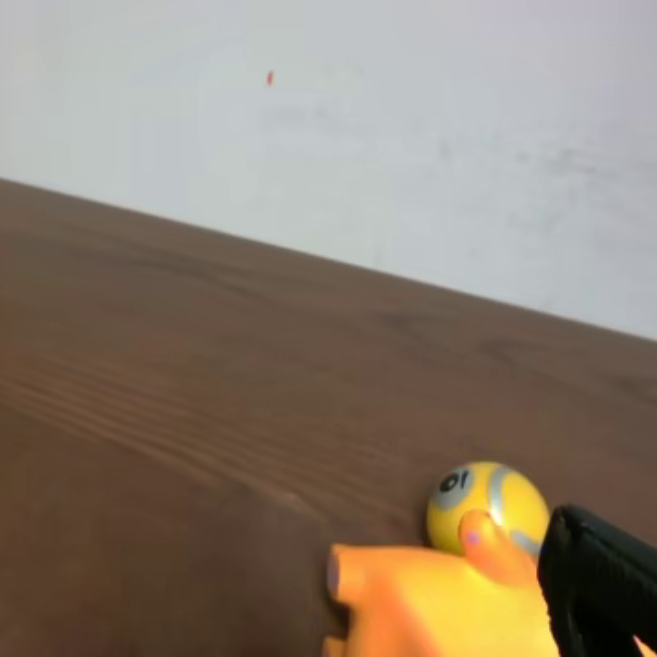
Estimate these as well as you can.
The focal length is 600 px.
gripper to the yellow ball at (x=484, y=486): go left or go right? Right.
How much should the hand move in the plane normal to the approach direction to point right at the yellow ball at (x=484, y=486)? Right by 11.2 cm, down by 11.9 cm.
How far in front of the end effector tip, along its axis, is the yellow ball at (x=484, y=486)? About 15.0 cm.
